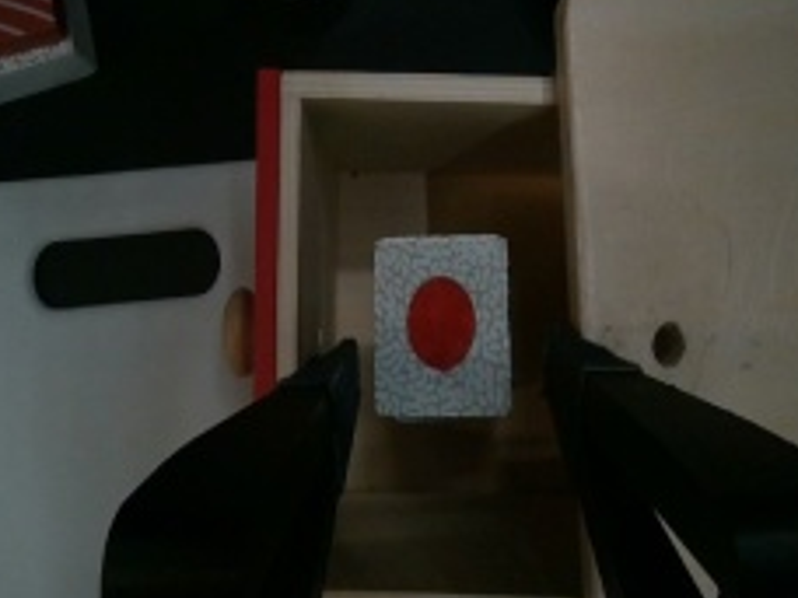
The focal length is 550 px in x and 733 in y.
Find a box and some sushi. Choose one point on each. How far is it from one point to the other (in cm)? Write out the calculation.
Box: at (708, 145), depth ≈ 14.8 cm
Sushi: at (442, 319), depth ≈ 15.6 cm
Offset in the image plane ≈ 8.1 cm
Depth offset = 15.6 - 14.8 = 0.8 cm
Straight-line distance = √(offset in the image plane² + depth offset²) = √(8.1² + 0.8²) = 8.1 cm
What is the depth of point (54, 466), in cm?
24.2
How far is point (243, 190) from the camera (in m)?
0.249
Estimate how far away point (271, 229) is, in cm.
16.2
